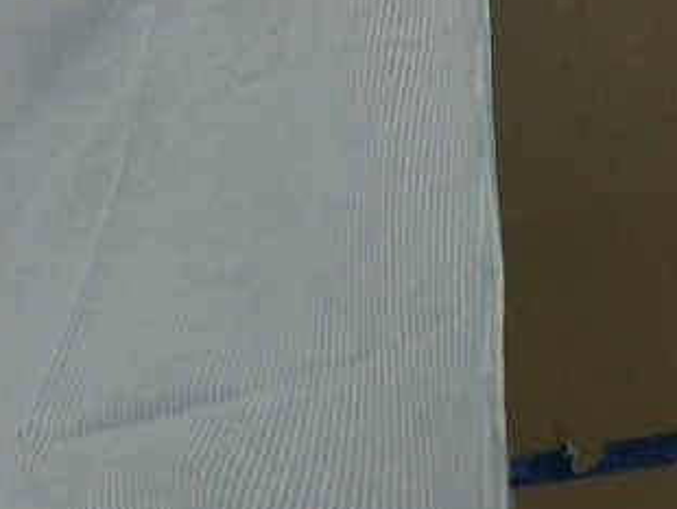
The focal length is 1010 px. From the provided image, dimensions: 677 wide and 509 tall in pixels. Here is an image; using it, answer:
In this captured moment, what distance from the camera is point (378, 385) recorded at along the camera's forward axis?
0.849 ft

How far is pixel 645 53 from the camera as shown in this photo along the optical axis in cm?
35.2

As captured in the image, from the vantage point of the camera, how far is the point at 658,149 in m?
0.346

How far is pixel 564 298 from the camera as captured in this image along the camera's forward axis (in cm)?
34.5

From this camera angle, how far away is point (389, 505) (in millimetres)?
233

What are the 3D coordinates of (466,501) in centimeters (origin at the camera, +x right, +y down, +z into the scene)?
(2.8, 5.4, 22.6)

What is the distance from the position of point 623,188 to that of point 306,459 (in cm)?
15.9

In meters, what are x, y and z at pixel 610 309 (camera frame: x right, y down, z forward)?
(0.092, 0.019, 0.341)

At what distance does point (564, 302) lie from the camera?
0.345 meters

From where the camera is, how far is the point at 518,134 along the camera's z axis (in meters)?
0.357

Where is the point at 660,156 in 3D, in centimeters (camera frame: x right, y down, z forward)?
(11.3, -3.4, 34.6)

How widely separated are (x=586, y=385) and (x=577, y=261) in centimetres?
4.2

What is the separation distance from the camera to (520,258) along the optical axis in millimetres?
350

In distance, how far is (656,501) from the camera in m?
0.327

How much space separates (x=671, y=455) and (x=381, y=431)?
0.420 feet
